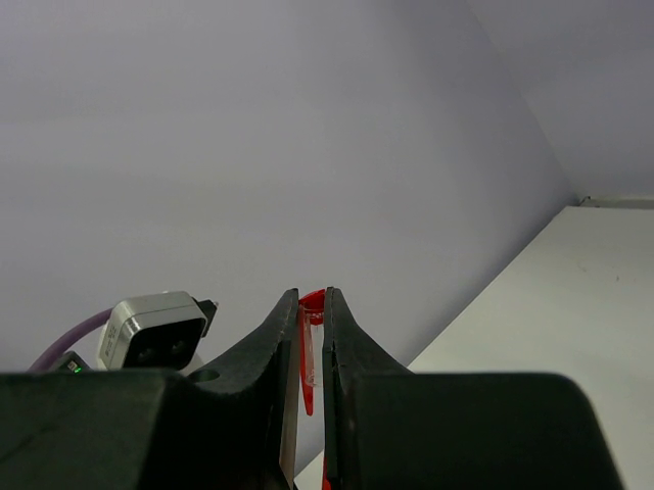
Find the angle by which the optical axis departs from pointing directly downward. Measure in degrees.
75
